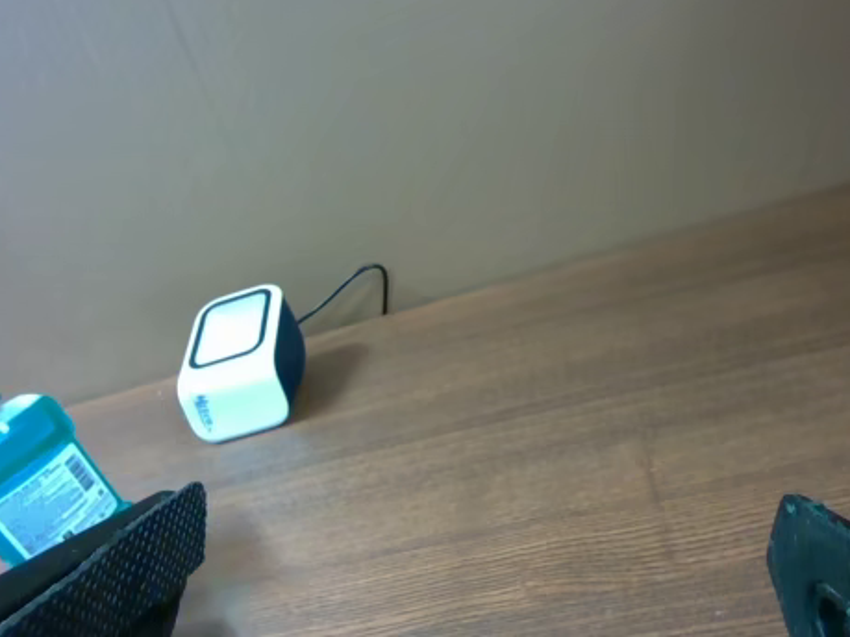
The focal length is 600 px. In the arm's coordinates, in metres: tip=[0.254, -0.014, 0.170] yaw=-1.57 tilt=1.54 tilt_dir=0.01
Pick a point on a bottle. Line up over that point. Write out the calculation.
Bottle: pixel (12, 476)
Going straight down, the gripper lands: below the picture
Error right in the picture ≈ -0.310 m
Error up in the picture ≈ 0.193 m
Picture right, in the arm's axes = (cos(yaw), sin(yaw)) = (cos(-1.57), sin(-1.57)) = (0.001, -1.000)
Picture up, in the arm's axes = (-sin(yaw), cos(yaw)) = (1.000, 0.001)
Move = error right · picture right + error up · picture up = -0.310 · (0.001, -1.000) + 0.193 · (1.000, 0.001) = (0.193, 0.310) m
Target = tip + move = (0.254, -0.014) + (0.193, 0.310) = (0.447, 0.296) m
Distance to move = √(0.193² + 0.310²) = 0.365 m
Lined up to begin with (within 0.02 m)? 0.365 ≥ 0.02, so no
